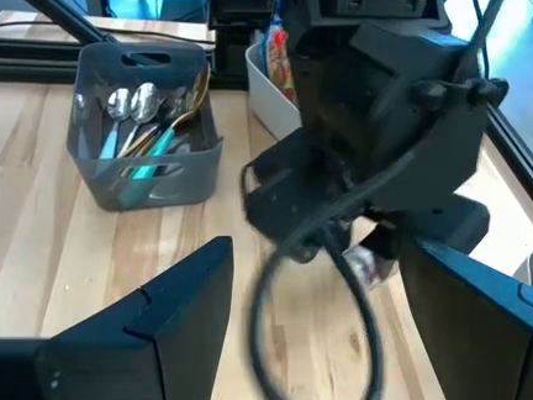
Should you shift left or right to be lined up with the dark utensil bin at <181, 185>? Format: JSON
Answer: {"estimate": "left"}
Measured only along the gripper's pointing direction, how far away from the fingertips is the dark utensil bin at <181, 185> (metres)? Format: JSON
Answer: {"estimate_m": 0.275}
